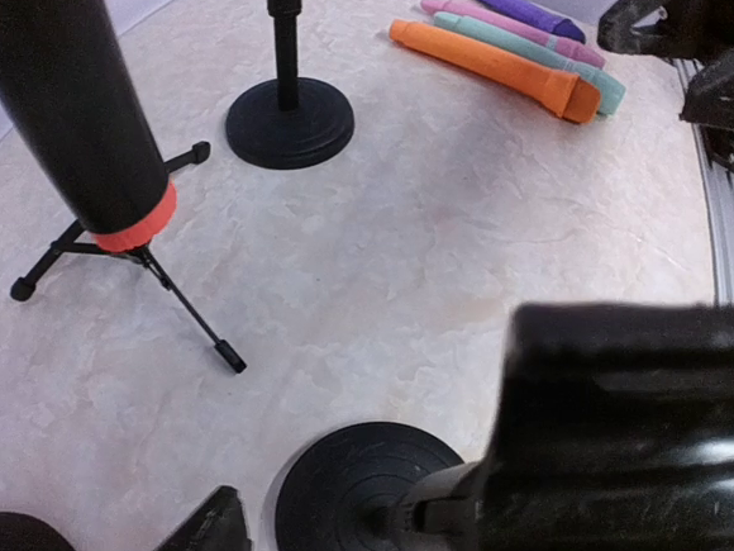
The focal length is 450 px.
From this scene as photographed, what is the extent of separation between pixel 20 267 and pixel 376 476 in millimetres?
304

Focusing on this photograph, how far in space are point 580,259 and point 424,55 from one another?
0.918 ft

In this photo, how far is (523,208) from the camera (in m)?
0.34

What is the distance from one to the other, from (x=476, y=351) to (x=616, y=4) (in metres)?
0.21

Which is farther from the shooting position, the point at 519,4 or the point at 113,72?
the point at 519,4

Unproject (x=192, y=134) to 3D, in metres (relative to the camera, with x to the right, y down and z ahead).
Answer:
(-0.151, -0.122, 0.357)

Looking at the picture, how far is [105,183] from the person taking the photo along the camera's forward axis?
0.343ft

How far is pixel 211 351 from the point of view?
26.1 cm

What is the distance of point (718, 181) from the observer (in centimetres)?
39.6

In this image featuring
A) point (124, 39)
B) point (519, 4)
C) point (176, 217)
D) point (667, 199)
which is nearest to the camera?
point (176, 217)

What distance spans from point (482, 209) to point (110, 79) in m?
0.29

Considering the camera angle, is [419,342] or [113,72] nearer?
[113,72]

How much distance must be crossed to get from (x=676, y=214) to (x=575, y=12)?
1.564 feet

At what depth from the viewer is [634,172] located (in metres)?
0.38

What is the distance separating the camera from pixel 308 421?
244 millimetres

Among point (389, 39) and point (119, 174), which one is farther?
point (389, 39)

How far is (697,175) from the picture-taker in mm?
398

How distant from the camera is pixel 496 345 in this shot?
27.7 centimetres

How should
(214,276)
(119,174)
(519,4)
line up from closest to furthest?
(119,174) → (214,276) → (519,4)

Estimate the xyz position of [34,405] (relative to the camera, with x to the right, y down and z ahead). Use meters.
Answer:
(-0.218, 0.083, 0.228)

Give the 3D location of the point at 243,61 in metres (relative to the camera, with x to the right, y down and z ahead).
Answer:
(-0.129, -0.222, 0.418)

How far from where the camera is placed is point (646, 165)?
0.39 metres

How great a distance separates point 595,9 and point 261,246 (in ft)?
2.28
